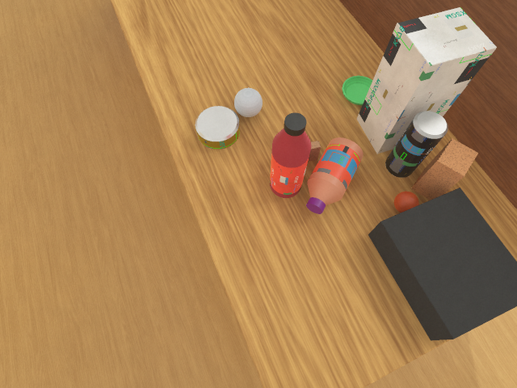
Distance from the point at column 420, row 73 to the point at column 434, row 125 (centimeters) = 9
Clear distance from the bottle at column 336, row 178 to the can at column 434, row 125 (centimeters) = 5
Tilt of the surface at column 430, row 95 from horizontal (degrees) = 90
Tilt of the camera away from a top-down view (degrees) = 25
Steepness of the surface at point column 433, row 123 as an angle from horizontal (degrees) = 0
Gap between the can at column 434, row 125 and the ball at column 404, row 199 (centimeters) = 4
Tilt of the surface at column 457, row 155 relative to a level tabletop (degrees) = 0
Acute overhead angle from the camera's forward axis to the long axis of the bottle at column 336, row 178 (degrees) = 30
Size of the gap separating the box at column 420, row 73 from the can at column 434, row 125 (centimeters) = 1
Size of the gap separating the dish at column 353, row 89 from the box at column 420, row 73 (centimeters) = 2
